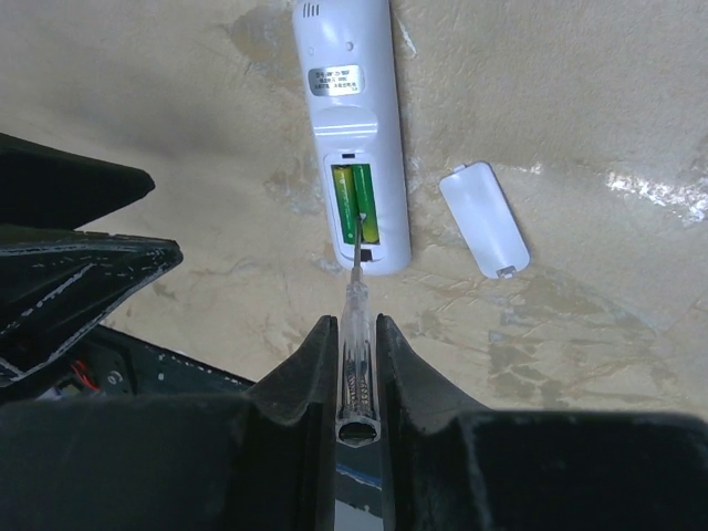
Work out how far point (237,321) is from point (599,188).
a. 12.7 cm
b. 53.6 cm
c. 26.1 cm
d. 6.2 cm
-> c. 26.1 cm
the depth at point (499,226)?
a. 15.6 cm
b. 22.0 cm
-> b. 22.0 cm
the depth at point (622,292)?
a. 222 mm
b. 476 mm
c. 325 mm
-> a. 222 mm
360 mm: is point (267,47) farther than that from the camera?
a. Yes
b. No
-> b. No
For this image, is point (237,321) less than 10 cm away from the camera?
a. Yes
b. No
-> b. No
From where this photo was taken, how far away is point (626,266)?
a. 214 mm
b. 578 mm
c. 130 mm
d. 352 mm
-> a. 214 mm
